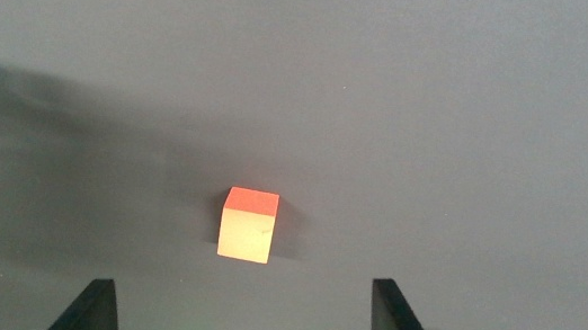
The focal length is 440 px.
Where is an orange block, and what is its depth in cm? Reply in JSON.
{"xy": [250, 211], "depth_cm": 49.1}
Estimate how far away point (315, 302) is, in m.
0.582
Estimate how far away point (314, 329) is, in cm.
59.5
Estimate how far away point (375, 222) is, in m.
0.540
